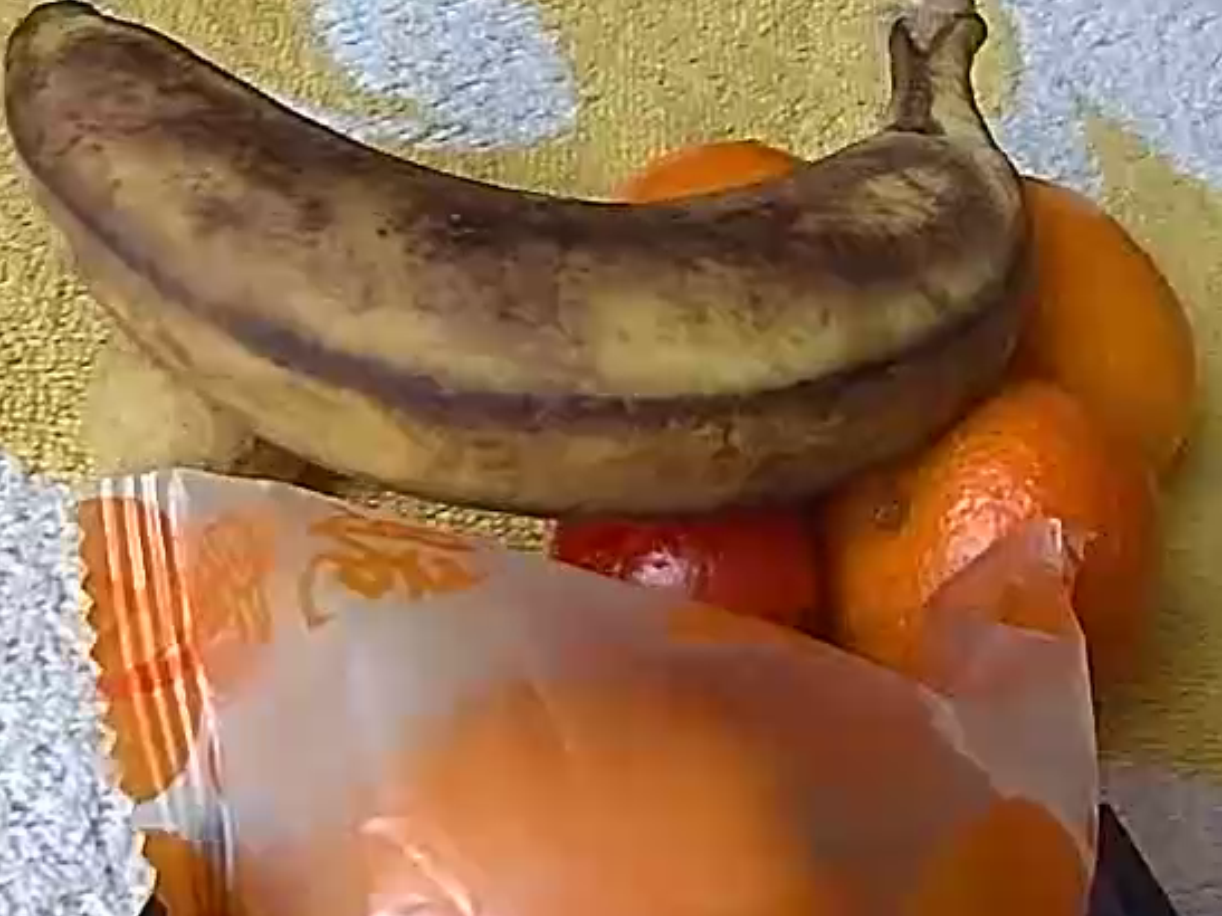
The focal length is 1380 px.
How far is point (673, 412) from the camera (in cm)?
11.6
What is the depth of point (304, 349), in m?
0.116
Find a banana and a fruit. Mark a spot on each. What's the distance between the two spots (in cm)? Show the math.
Banana: pixel (414, 325), depth ≈ 11.5 cm
Fruit: pixel (1022, 456), depth ≈ 13.4 cm
Offset in the image plane ≈ 5.8 cm
Depth offset = 13.4 − 11.5 = 1.9 cm
Distance = √(offset in the image plane² + depth offset²) = √(5.8² + 1.9²) = 6.1 cm
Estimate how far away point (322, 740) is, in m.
0.094
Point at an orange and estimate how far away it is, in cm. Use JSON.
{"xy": [1109, 325], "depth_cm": 15.8}
